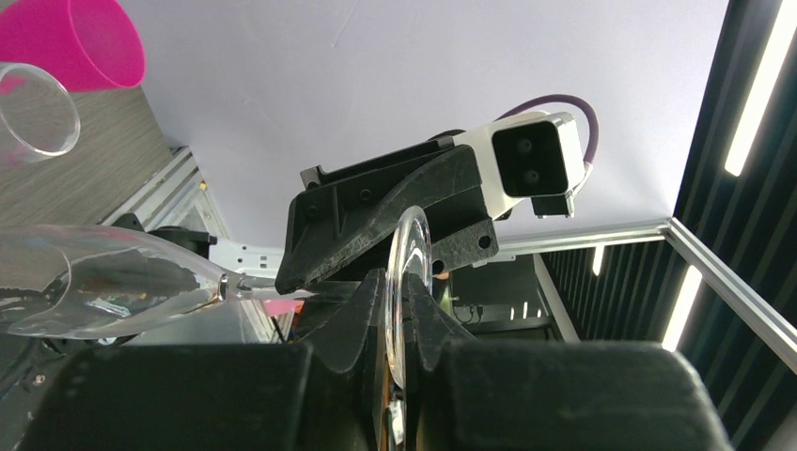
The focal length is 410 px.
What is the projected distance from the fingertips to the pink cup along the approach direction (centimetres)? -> about 23.3 centimetres
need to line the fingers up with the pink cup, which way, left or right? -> left
